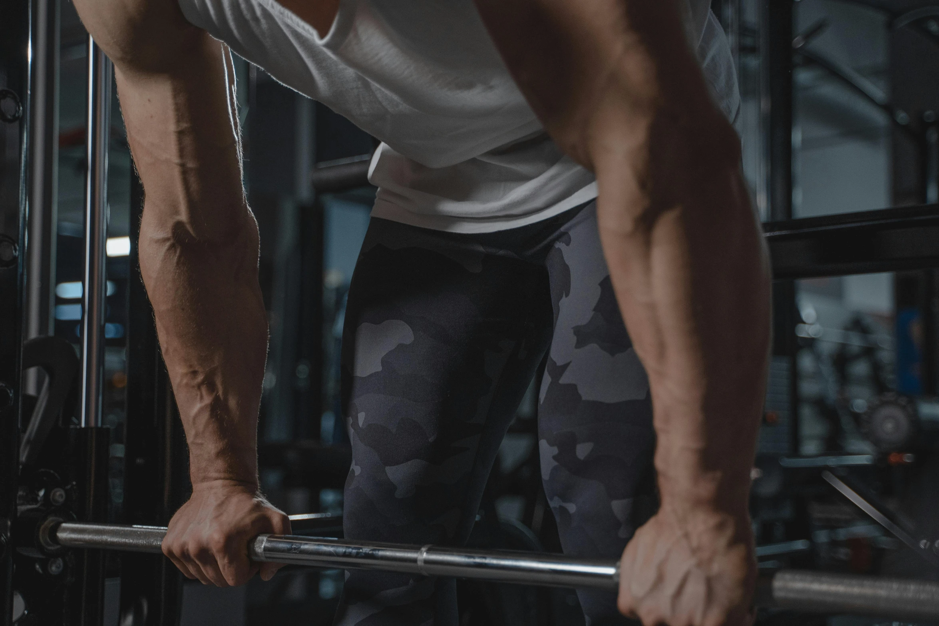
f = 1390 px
(1) I want to know how far the chrome barbell shaft near <370, 555> is from the camera.
(A) 1.15 m (B) 2.20 m
Solution: (A) 1.15 m
